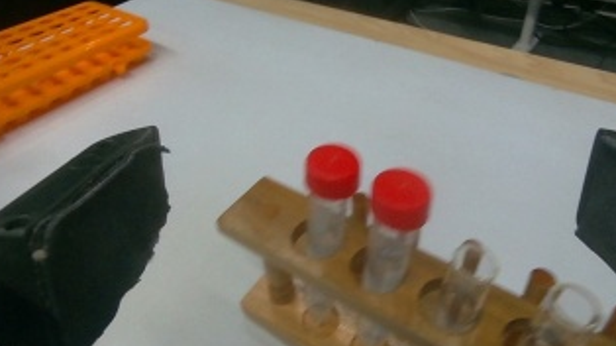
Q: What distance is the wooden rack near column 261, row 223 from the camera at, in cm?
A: The camera is 19 centimetres from the wooden rack near column 261, row 223.
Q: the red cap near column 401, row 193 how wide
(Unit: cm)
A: Probably around 2 centimetres.
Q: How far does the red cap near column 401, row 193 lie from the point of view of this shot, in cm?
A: About 14 centimetres.
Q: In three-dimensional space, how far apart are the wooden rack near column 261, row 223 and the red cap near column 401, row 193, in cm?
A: I'd say 8 centimetres.
